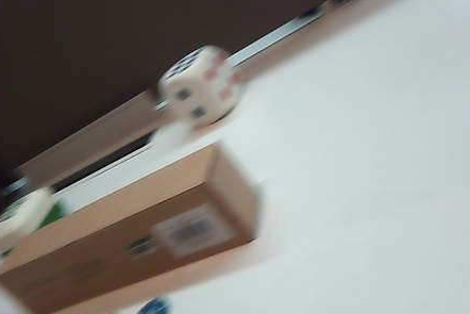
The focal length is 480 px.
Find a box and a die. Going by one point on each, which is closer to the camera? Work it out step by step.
Box: at (186, 213), depth ≈ 38.9 cm
Die: at (201, 86), depth ≈ 61.7 cm
Compare the depths: 38.9 < 61.7
Closer: box
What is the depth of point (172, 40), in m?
0.776
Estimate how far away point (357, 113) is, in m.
0.444
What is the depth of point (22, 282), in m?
0.498
